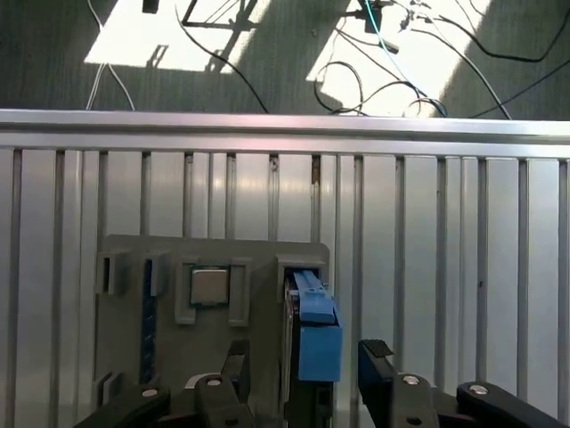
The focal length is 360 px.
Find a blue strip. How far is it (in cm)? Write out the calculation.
Location: (315, 305)
Opposite edges: (300, 299), (330, 295)
Size in the image = √((330 − 300)² + (299 − 295)²) = 30 px
Real size ≈ 1.6 cm
Distance = focal length × real size ÷ size in the image = 360 × 1.6 ÷ 30 = 19.2 cm
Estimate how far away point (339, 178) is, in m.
0.335
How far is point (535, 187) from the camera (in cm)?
33.8
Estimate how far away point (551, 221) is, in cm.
33.7
